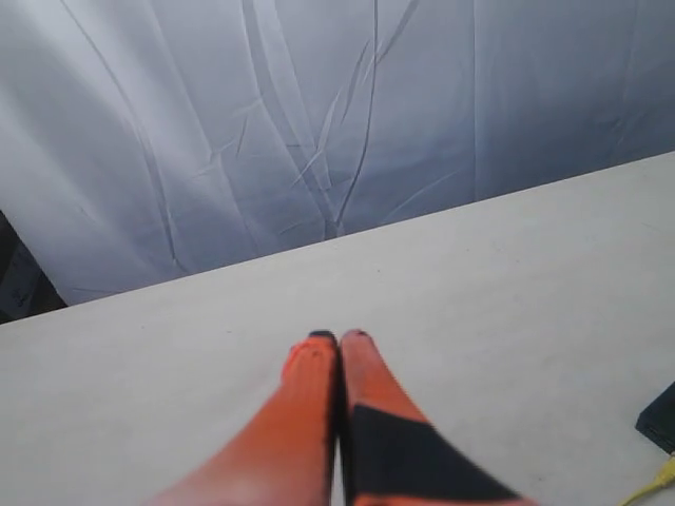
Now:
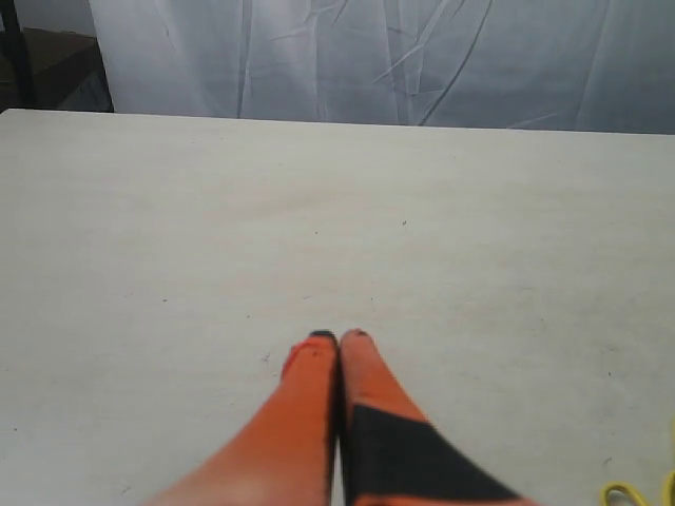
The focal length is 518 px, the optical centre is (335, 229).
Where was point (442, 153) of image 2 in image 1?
[366, 269]
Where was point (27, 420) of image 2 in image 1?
out of view
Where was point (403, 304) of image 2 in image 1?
hidden
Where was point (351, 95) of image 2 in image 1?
[272, 205]
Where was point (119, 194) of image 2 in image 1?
[92, 423]
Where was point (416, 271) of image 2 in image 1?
hidden
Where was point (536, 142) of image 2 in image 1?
[444, 228]
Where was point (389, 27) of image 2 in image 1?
[288, 144]
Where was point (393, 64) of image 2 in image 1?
[302, 171]
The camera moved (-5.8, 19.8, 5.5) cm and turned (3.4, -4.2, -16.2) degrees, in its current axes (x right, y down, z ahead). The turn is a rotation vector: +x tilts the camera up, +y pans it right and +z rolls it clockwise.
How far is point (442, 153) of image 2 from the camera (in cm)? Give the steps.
In image 1: (366, 269)
Lens distortion: small
Without the rotation = (366, 269) rotated by (-3.4, 4.2, 16.2) degrees = (387, 313)
Shift in y = 313 - 153 = 160 px
Pixels from centre = 313 - 229 = 84 px
Depth = (focal length * move down - pixels from centre * move ahead) / shift = (518 * 19.8 - 84 * 5.5) / 160 = (10256.4 - 462) / 160 = 9794.4 / 160 = 61.2 cm
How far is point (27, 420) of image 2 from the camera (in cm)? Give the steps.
In image 1: out of view, so can't triangulate
Depth by eye ~ 29.9 cm
